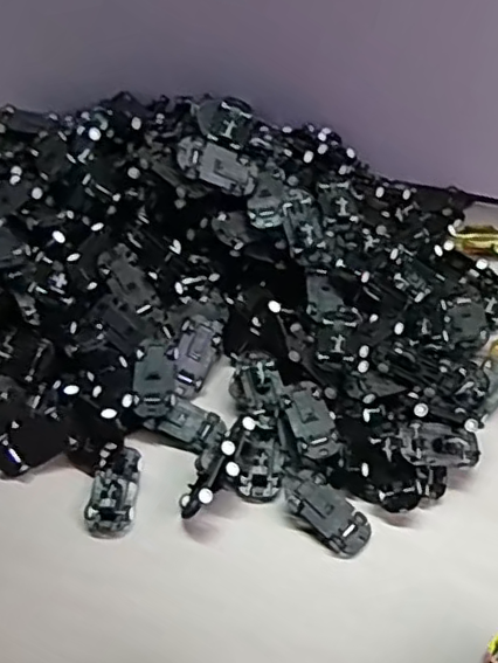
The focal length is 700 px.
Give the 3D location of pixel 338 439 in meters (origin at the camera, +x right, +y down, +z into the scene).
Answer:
(0.062, 0.074, 0.474)

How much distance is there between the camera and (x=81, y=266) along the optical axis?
53.4cm

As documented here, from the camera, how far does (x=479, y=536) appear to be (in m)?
0.448

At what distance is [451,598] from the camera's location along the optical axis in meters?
0.424

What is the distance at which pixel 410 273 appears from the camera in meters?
0.576

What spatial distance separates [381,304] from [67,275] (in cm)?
24.2

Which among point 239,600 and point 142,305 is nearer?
point 239,600

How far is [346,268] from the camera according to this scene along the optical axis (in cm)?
56.6

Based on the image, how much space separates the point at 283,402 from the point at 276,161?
0.678ft

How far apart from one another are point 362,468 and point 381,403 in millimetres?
52

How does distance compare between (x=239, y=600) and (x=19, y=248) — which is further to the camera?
(x=19, y=248)

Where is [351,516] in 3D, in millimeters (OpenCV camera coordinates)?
(69, 125, 460)

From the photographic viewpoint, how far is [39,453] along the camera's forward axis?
1.645 ft

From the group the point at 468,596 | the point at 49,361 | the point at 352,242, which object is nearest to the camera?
the point at 468,596

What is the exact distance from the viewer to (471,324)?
21.79 inches

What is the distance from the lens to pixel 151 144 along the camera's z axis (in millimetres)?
578

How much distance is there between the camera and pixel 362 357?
515mm

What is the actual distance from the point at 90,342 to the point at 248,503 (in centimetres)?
16.6

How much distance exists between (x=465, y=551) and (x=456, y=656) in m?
0.069

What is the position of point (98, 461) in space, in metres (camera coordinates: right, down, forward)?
(-0.105, 0.092, 0.496)

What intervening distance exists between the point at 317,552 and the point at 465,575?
9.9cm

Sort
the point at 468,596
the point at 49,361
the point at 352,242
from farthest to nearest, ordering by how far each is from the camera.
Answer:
the point at 352,242 → the point at 49,361 → the point at 468,596

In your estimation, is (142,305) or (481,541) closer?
(481,541)
